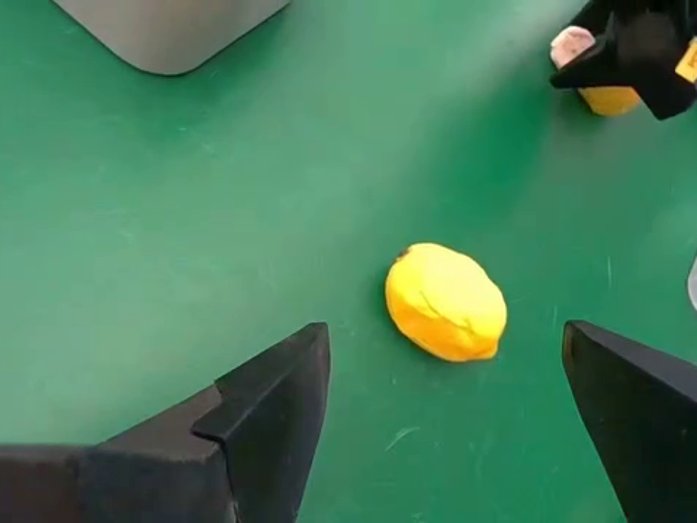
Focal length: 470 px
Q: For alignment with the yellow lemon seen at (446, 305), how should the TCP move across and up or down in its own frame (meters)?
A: Move the gripper 0.011 meters to the right and 0.039 meters down.
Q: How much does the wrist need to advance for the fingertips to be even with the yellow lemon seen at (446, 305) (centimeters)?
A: Estimated 10.8 centimeters.
